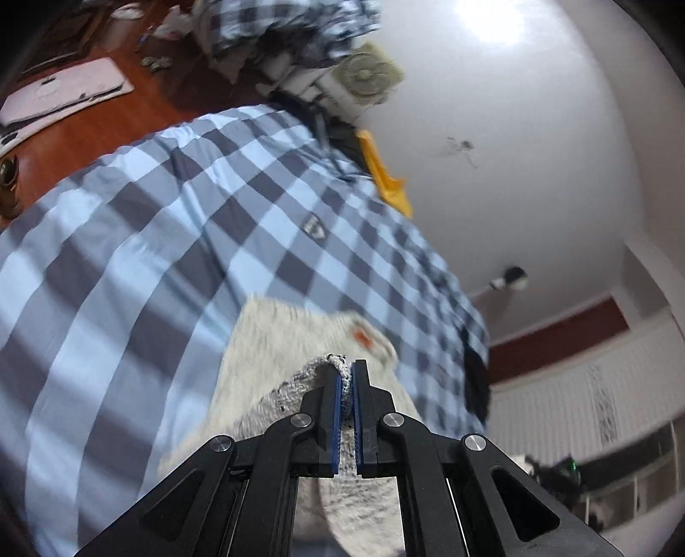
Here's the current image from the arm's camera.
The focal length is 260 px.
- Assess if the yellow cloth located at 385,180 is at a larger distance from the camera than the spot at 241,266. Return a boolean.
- True
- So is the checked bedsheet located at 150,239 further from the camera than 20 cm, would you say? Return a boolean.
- True
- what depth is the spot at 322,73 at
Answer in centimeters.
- Around 134.4 cm.
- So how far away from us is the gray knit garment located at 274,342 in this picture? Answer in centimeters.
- I'd estimate 37.4 cm.
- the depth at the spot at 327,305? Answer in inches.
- Approximately 20.5 in.
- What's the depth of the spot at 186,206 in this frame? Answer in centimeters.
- About 34.1 cm from the camera.
